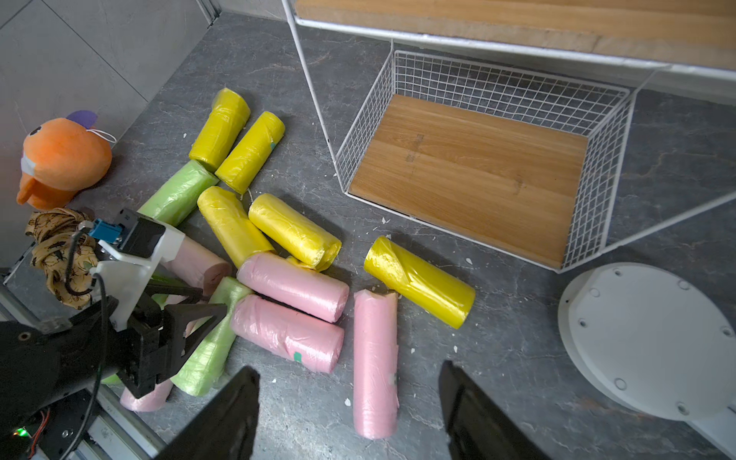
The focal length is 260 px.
1. In the camera image, is it false that the yellow roll at column 410, row 275 isn't on the pink roll at column 292, row 334's left?
no
2. Shifting my gaze from the pink roll at column 292, row 334 to the yellow roll at column 410, row 275 in this shot, do my eyes move right or left?
right
3. Which vertical rule-of-thirds line is the green roll at column 203, row 368 nearer to: right or left?
left
